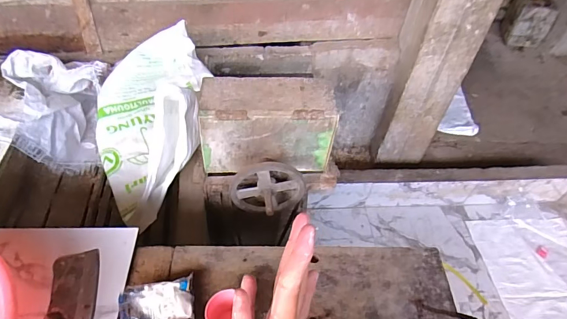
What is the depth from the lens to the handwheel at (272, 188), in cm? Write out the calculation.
Edges: (228, 188), (306, 188)
Real span across the line of sight ≈ 20.7 cm
Span in pixels = 306 - 228 = 78 px
Focal length ≈ 390 px
Distance = focal length * real span / span in pixels = 390 * 20.7 / 78 = 103.5 cm
